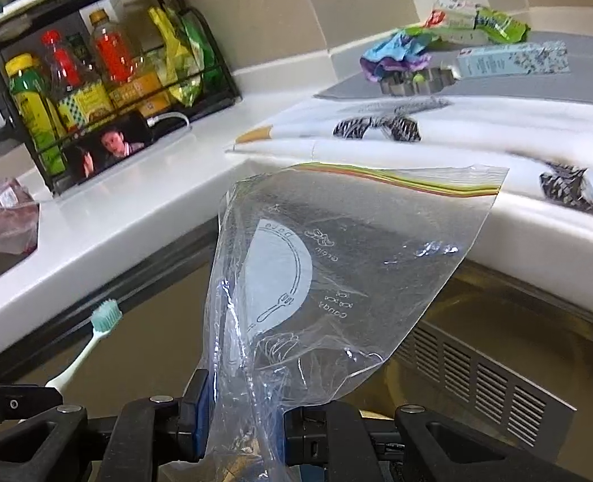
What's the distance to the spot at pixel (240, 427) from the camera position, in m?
Approximately 0.115m

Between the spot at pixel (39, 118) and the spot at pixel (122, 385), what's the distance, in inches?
Approximately 20.7in

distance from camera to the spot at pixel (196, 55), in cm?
Approximately 76.9cm

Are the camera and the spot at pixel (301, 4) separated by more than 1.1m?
No

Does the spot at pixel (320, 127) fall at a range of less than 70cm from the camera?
Yes

